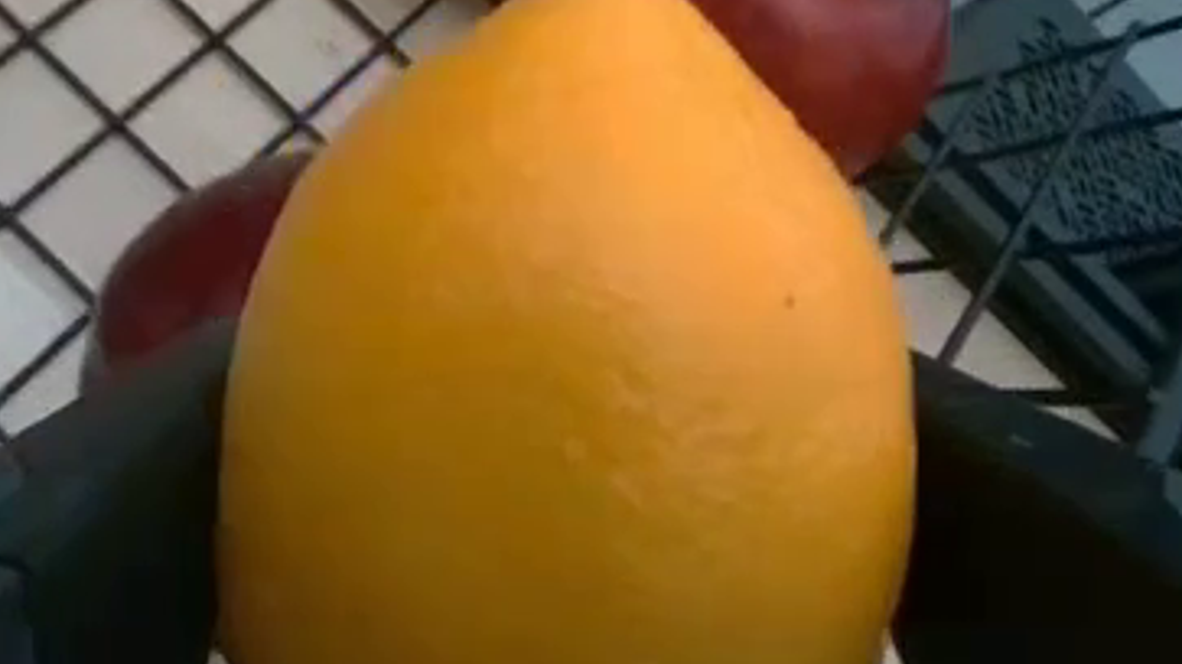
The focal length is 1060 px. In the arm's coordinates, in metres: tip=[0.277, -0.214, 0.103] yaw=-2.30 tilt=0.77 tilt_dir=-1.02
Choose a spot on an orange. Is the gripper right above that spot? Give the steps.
Orange: at (568, 476)
Going straight down, the gripper lands at: (556, 359)
Offset right in the picture ~ -0.014 m
Offset up in the picture ~ -0.015 m
Picture right, in the arm's axes = (cos(yaw), sin(yaw)) = (cos(-2.30), sin(-2.30)) = (-0.666, -0.746)
Picture up, in the arm's axes = (-sin(yaw), cos(yaw)) = (0.746, -0.666)
Move = offset right * picture right + offset up * picture up = -0.014 * (-0.666, -0.746) + (-0.015) * (0.746, -0.666) = (-0.002, 0.020) m
Goal = tip + move = (0.277, -0.214) + (-0.002, 0.020) = (0.275, -0.194) m
Length of the move = sqrt((-0.002)**2 + 0.020**2) = 0.02010 m
Lined up (within 0.02 m)? 0.02010 >= 0.02, so no
